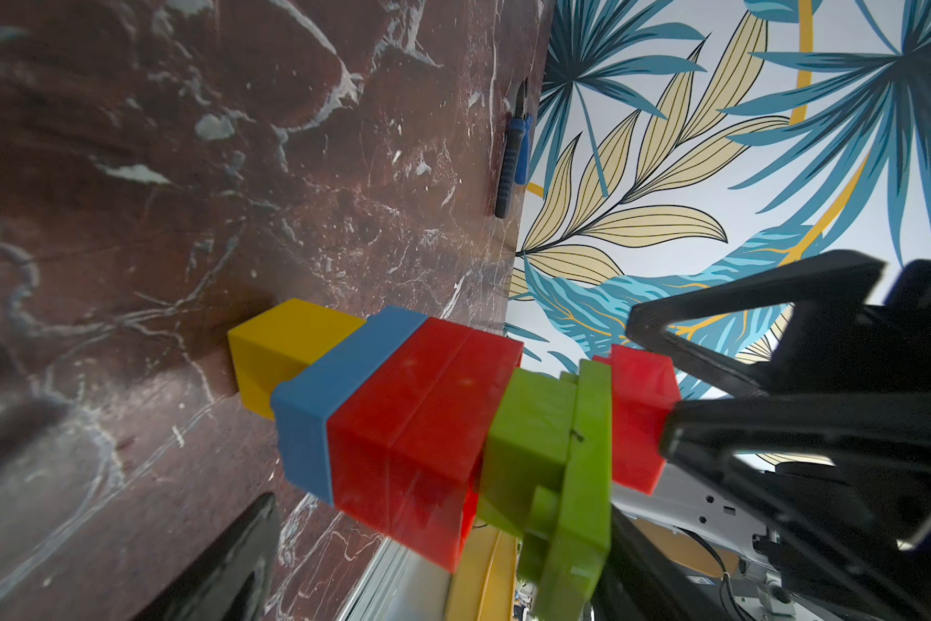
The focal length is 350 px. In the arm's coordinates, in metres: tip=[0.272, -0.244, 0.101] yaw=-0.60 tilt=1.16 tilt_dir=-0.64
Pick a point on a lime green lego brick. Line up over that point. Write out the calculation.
Lime green lego brick: pixel (530, 427)
Where the gripper would land: (201, 404)
Gap right in the image ≈ 0.016 m
Gap up in the image ≈ 0.021 m (measured parallel to the ground, though from here the point appears below the landing spot)
Image right, in the arm's axes = (cos(yaw), sin(yaw)) = (cos(-0.60), sin(-0.60)) = (0.825, -0.565)
Image up, in the arm's axes = (-sin(yaw), cos(yaw)) = (0.565, 0.825)
Move = gap right * image right + gap up * image up = 0.016 * (0.825, -0.565) + 0.021 * (0.565, 0.825) = (0.025, 0.008) m
Goal = tip + move = (0.272, -0.244) + (0.025, 0.008) = (0.297, -0.236) m
Length of the move = sqrt(0.025^2 + 0.008^2) = 0.026 m
Lined up already (within 0.02 m)? 0.026 >= 0.02, so no
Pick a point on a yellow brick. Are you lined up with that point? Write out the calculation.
Yellow brick: pixel (289, 335)
Where the gripper would land: (201, 404)
Gap right in the image ≈ 0.022 m
Gap up in the image ≈ 0.021 m
Image right, in the arm's axes = (cos(yaw), sin(yaw)) = (cos(-0.60), sin(-0.60)) = (0.825, -0.565)
Image up, in the arm's axes = (-sin(yaw), cos(yaw)) = (0.565, 0.825)
Move = gap right * image right + gap up * image up = 0.022 * (0.825, -0.565) + 0.021 * (0.565, 0.825) = (0.030, 0.005) m
Goal = tip + move = (0.272, -0.244) + (0.030, 0.005) = (0.302, -0.239) m
Length of the move = sqrt(0.030^2 + 0.005^2) = 0.030 m
Lined up (within 0.02 m)? 0.030 >= 0.02, so no
